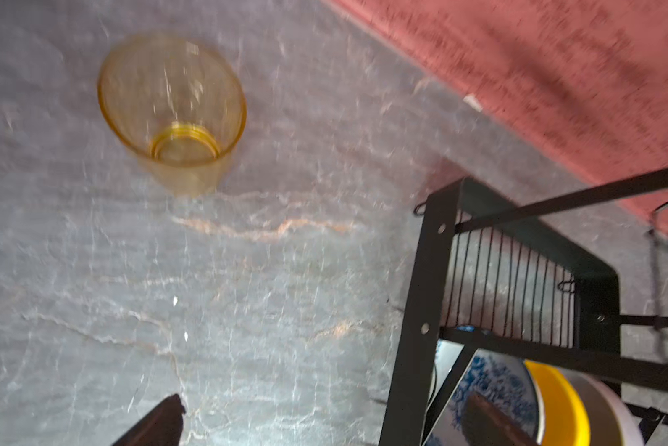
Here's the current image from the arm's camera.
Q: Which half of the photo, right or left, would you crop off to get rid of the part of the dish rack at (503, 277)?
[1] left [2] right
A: 2
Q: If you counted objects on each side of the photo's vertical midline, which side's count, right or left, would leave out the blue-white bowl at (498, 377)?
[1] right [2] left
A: 2
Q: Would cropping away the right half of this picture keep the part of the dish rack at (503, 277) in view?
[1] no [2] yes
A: 1
